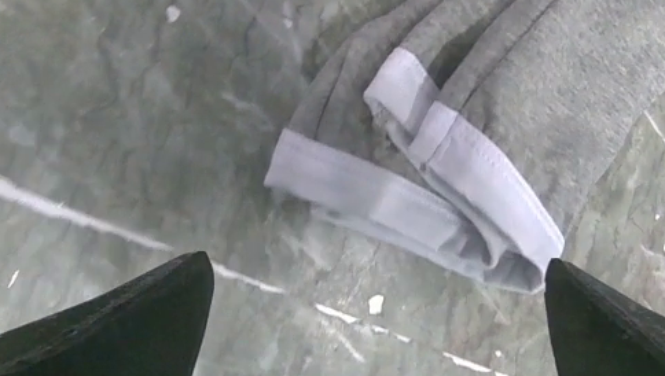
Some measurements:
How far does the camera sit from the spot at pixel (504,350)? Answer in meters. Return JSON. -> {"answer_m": 0.241}
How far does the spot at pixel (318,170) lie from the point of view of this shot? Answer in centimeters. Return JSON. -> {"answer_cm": 19.8}
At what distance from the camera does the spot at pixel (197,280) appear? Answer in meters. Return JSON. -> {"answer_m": 0.144}
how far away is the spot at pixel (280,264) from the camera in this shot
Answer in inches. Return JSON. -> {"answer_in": 8.3}
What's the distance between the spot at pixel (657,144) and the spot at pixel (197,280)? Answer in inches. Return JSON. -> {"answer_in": 8.1}
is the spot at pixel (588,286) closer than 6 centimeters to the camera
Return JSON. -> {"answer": false}
